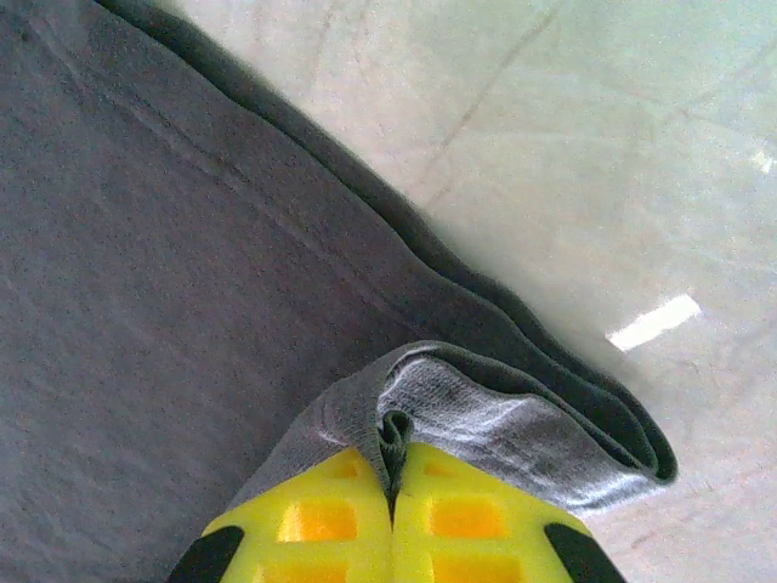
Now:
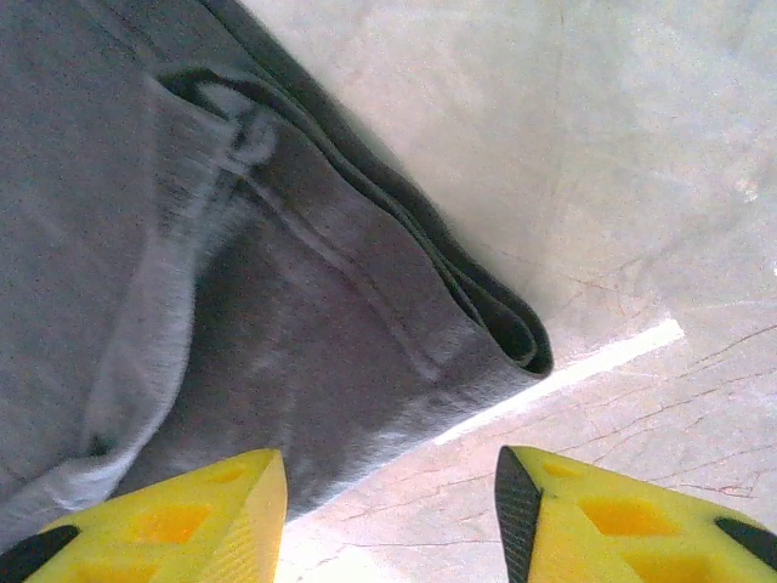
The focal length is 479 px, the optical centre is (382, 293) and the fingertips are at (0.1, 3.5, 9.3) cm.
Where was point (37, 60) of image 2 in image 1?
[122, 189]
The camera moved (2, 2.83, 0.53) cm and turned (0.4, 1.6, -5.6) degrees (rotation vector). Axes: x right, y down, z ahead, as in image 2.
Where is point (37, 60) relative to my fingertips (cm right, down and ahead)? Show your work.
Match in image 1: (122, 189)
Lens distortion: small
Corrected for the turn = (122, 189) rotated by (-0.4, -1.6, 5.6) degrees = (116, 165)
Shift in y = 165 - 60 = 105 px
Pixels from centre = 165 - 293 = -128 px
Depth = (focal length * move down - pixels from centre * move ahead) / shift = (479 * 2.83 - (-128) * 0.53) / 105 = (1355.57 - (-67.84)) / 105 = 1423.41 / 105 = 13.6 cm
Right of the camera = (x - centre x) * depth / focal length = (37 - 382) * 13.6 / 479 = -9.8 cm
Down from the camera = (y - centre y) * depth / focal length = (60 - 293) * 13.6 / 479 = -6.6 cm
From the fingertips = (right, down, depth) - fingertips = (-9.8, -6.6, 13.6) - (0.1, 3.5, 9.3) = (-9.9, -10.1, 4.3) cm
Would closing now pinch that exact spot? no
